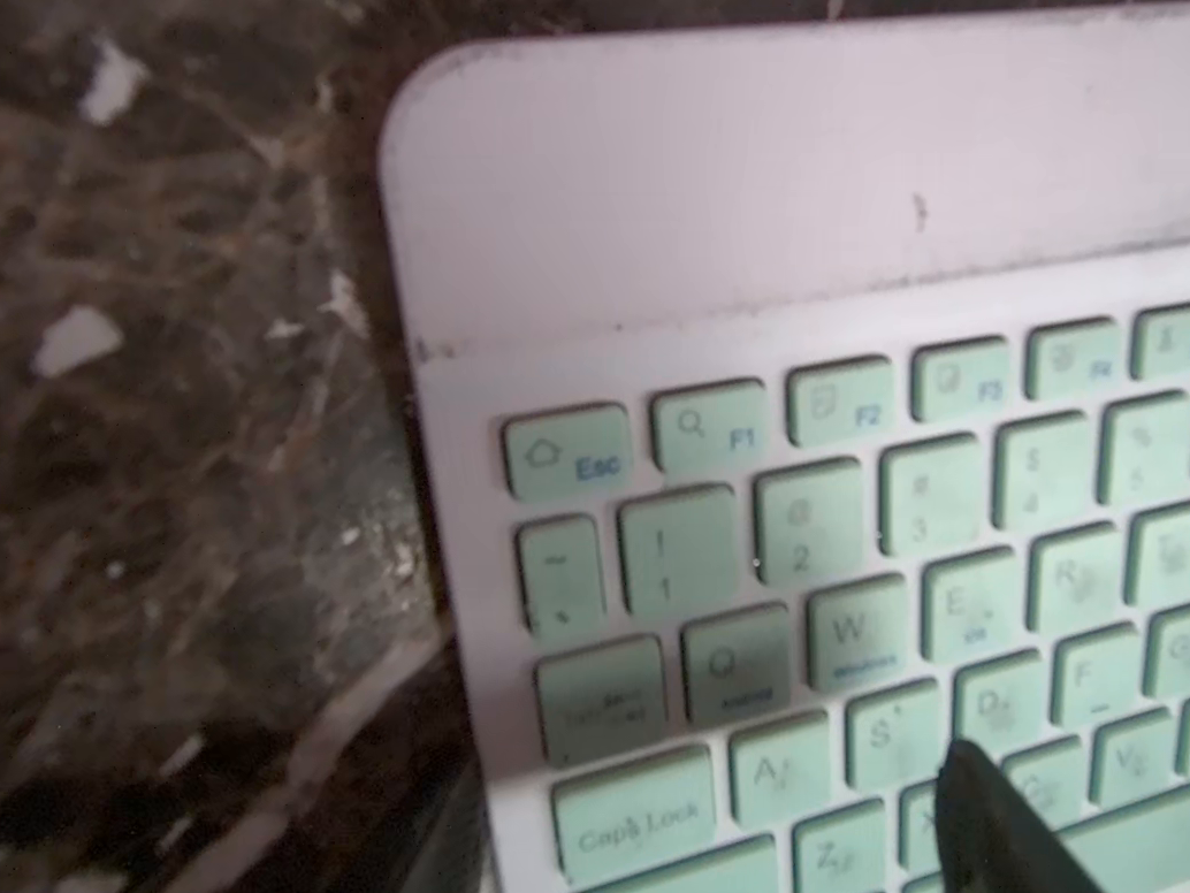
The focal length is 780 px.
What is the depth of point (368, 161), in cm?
7.7
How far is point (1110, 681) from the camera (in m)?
0.11
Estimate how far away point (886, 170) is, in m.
0.09
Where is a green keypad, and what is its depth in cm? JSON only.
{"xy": [928, 473], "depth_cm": 9.4}
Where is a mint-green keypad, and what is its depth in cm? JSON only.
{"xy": [836, 397], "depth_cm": 8.8}
